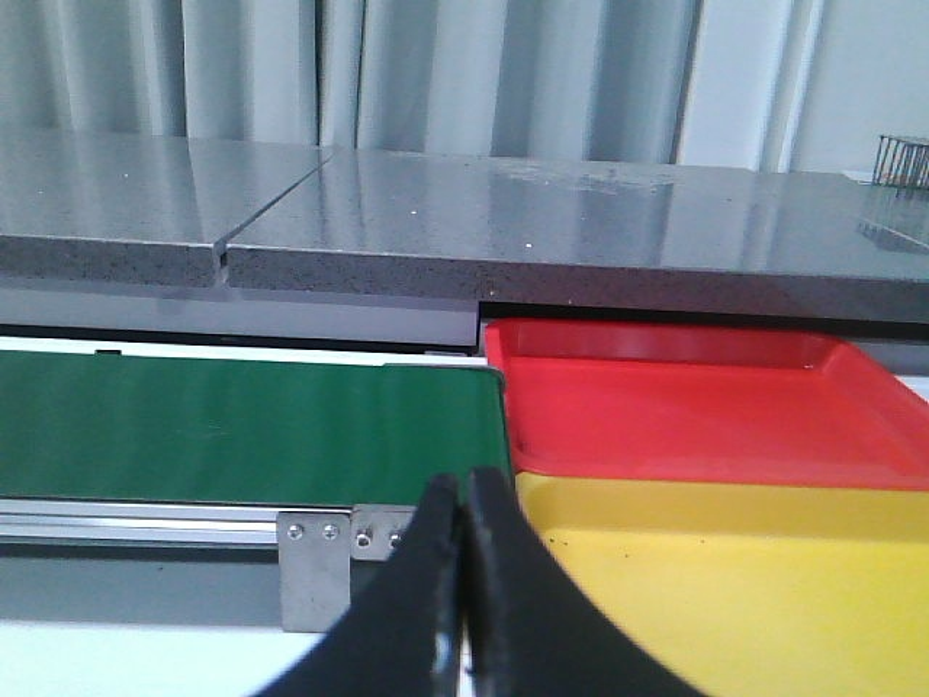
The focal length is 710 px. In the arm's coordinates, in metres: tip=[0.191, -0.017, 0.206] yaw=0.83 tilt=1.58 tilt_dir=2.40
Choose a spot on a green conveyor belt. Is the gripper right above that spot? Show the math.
Green conveyor belt: at (102, 427)
Going straight down, the gripper lands: below the picture
Gap right in the picture ≈ -0.194 m
Gap up in the picture ≈ 0.237 m
Picture right, in the arm's axes = (cos(yaw), sin(yaw)) = (cos(0.83), sin(0.83)) = (0.675, 0.738)
Picture up, in the arm's axes = (-sin(yaw), cos(yaw)) = (-0.738, 0.675)
Move = gap right * picture right + gap up * picture up = -0.194 * (0.675, 0.738) + 0.237 * (-0.738, 0.675) = (-0.306, 0.017) m
Target = tip + move = (0.191, -0.017) + (-0.306, 0.017) = (-0.115, 0.000) m
Distance to move = sqrt((-0.306)^2 + 0.017^2) = 0.306 m
Lined up (within 0.02 m)? 0.306 >= 0.02, so no
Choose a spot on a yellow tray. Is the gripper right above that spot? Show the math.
Yellow tray: at (778, 591)
Going straight down, the gripper lands: below the picture
Gap right in the picture ≈ 0.162 m
Gap up in the picture ≈ 0.216 m
Picture right, in the arm's axes = (cos(yaw), sin(yaw)) = (cos(0.83), sin(0.83)) = (0.675, 0.738)
Picture up, in the arm's axes = (-sin(yaw), cos(yaw)) = (-0.738, 0.675)
Move = gap right * picture right + gap up * picture up = 0.162 * (0.675, 0.738) + 0.216 * (-0.738, 0.675) = (-0.050, 0.265) m
Target = tip + move = (0.191, -0.017) + (-0.050, 0.265) = (0.141, 0.248) m
Distance to move = sqrt((-0.050)^2 + 0.265^2) = 0.270 m
Lined up (within 0.02 m)? 0.270 >= 0.02, so no
